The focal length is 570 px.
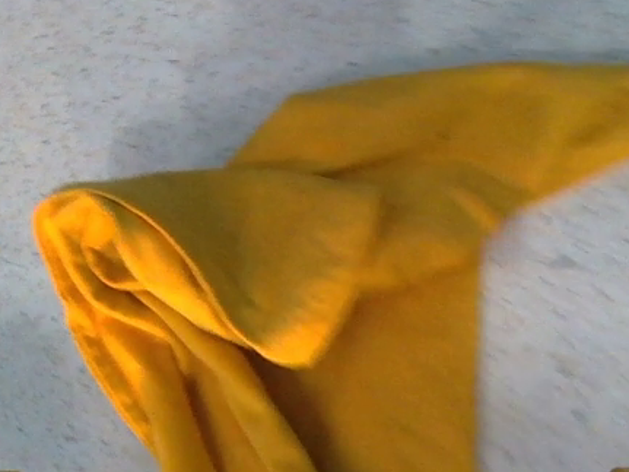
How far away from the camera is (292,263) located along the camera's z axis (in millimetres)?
223

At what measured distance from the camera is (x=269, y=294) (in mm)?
219

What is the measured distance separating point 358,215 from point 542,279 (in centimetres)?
8.1

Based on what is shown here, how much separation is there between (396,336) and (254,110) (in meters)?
0.143

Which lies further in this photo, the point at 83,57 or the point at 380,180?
the point at 83,57

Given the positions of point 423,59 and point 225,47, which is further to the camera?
point 225,47

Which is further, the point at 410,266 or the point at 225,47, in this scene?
the point at 225,47

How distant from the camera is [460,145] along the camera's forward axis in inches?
9.68

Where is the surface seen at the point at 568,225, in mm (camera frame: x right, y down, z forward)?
(104, -4, 235)

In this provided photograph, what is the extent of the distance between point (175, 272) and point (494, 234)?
0.133 m

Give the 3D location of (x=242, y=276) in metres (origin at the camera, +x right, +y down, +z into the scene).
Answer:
(-0.028, 0.016, 0.222)

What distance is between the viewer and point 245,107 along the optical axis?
1.020 ft

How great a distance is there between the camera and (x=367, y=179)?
24.9 centimetres

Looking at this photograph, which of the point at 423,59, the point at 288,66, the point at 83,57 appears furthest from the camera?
the point at 83,57

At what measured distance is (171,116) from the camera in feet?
1.082

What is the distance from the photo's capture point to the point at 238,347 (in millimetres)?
246

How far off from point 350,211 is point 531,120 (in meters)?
0.083

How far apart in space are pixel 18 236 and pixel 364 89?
240 millimetres

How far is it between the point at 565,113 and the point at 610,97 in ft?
0.055

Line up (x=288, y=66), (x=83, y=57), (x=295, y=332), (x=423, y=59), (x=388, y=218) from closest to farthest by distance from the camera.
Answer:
1. (x=295, y=332)
2. (x=388, y=218)
3. (x=423, y=59)
4. (x=288, y=66)
5. (x=83, y=57)

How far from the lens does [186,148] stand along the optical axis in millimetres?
321

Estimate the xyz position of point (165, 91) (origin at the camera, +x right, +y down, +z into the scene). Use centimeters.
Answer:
(-8.6, -8.3, 33.6)

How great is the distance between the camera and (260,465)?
0.831ft
